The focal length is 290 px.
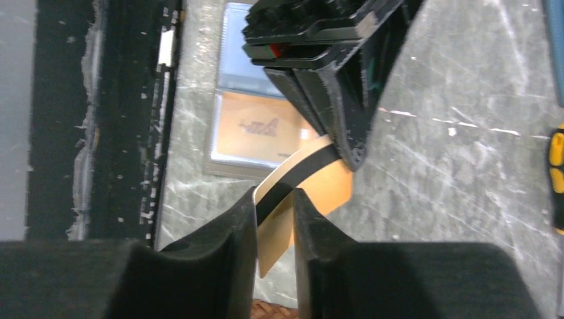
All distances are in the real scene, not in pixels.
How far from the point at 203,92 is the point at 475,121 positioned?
0.818ft

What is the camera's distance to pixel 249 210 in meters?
0.116

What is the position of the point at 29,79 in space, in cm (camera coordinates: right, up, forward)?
(-22.7, 6.9, 25.1)

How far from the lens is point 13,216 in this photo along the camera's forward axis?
26.6 centimetres

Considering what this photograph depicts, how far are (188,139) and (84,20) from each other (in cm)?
13.3

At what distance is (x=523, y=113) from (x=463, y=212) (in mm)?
107

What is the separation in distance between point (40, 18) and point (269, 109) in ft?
0.692

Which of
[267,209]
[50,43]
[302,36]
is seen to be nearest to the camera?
[302,36]

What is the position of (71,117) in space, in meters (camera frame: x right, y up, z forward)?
(-0.192, 0.036, 0.255)

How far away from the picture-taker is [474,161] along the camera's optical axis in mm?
268

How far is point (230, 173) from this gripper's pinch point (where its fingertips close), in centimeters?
12.4

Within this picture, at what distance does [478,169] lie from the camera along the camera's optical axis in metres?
0.269

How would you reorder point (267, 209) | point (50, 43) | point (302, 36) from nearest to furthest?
point (302, 36), point (267, 209), point (50, 43)

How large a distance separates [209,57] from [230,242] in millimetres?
214

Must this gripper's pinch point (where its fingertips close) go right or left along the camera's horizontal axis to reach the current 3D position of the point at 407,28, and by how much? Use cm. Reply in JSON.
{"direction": "right", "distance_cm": 6.6}

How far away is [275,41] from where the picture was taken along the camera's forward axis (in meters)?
0.124

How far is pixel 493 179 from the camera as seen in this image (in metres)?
0.270

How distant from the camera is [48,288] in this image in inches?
1.18

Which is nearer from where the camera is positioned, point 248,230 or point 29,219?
point 248,230

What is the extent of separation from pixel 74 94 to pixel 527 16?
407 millimetres

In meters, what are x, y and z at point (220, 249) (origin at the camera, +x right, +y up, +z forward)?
(-0.017, -0.023, 0.071)

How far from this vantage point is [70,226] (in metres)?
0.267

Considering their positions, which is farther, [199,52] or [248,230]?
[199,52]

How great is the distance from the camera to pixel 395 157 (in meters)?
0.267

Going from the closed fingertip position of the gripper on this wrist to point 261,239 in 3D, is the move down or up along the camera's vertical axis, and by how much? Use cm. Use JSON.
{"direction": "down", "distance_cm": 2.3}

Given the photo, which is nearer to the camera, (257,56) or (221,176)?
(257,56)

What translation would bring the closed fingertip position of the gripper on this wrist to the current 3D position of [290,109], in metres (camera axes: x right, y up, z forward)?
(0.008, 0.061, 0.101)
